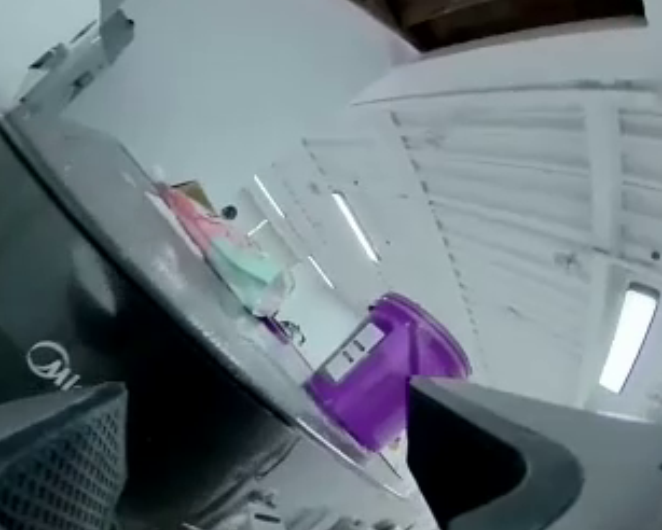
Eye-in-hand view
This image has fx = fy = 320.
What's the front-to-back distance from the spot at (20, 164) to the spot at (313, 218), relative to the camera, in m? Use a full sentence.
Seen from the camera, the spot at (313, 218) lies further off than the spot at (20, 164) by about 5.10 m.
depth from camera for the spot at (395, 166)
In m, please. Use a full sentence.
By my estimate, the spot at (395, 166) is 2.97 m from the camera.
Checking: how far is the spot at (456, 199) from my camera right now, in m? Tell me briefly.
The spot at (456, 199) sits 2.73 m from the camera.
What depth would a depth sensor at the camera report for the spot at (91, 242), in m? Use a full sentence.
The spot at (91, 242) has a depth from the camera of 0.10 m.
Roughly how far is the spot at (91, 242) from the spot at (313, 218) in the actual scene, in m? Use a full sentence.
A string stretched from the spot at (91, 242) to the spot at (313, 218) would measure 5.14 m.
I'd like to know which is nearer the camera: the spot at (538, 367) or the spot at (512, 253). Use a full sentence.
Of the spot at (538, 367) and the spot at (512, 253), the camera is closer to the spot at (512, 253).
